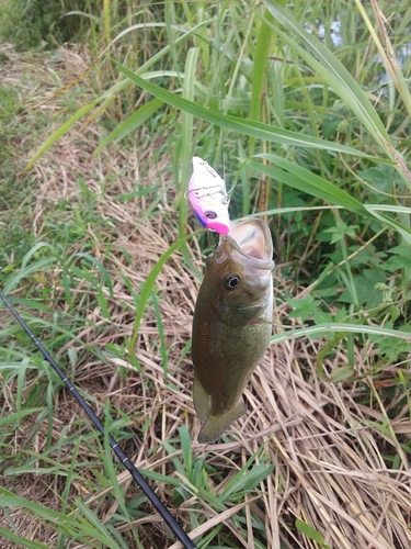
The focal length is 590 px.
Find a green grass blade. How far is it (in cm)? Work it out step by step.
Location: (240, 122)
Edges: (120, 69), (391, 164)
Span in the image = √((391 − 120)² + (164 − 69)²) = 287 px
Real span ≈ 27.0 cm
Depth = focal length × real span / span in the image = 590 × 27.0 / 287 = 55.5 cm
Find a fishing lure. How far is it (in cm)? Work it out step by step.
Location: (208, 197)
Edges: (195, 156), (220, 234)
Span in the image = √((220 − 195)² + (234 − 156)²) = 82 px
Real span ≈ 6.4 cm
Depth = focal length × real span / span in the image = 590 × 6.4 / 82 = 46.0 cm
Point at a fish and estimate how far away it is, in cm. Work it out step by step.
Location: (231, 323)
Edges: (209, 441), (249, 217)
Span in the image = √((249 − 209)² + (441 − 217)²) = 228 px
Real span ≈ 19.6 cm
Depth = focal length × real span / span in the image = 590 × 19.6 / 228 = 50.7 cm
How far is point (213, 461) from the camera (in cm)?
73.2
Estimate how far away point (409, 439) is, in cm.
70.0
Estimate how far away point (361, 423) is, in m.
0.716
